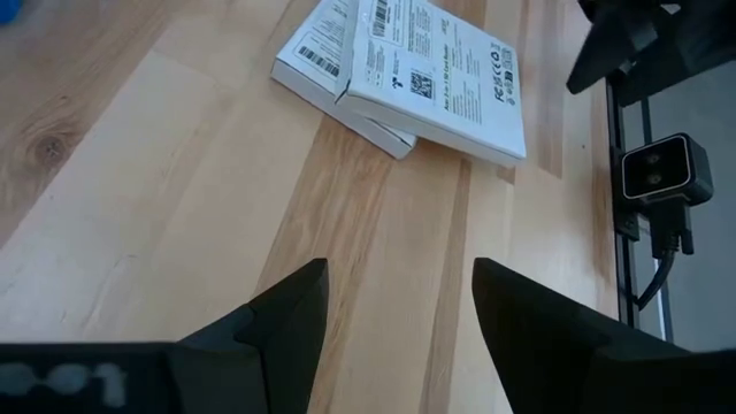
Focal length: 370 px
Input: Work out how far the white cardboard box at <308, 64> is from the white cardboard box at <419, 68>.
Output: That's roughly 6 cm.
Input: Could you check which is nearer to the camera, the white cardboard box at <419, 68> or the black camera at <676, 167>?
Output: The white cardboard box is nearer the lens.
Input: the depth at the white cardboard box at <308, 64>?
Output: The camera is 19 cm from the white cardboard box at <308, 64>.
